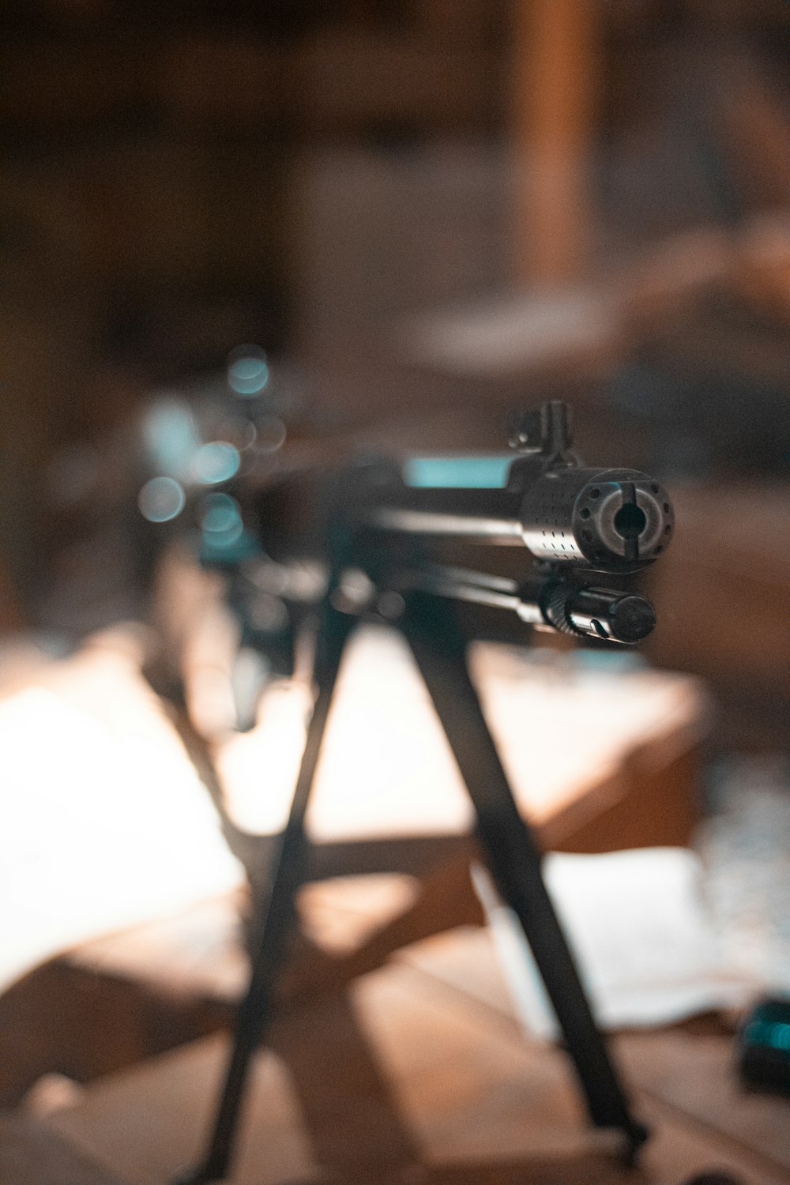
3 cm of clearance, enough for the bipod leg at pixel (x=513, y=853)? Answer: Yes
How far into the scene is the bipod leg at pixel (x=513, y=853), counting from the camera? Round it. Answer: Around 55 cm
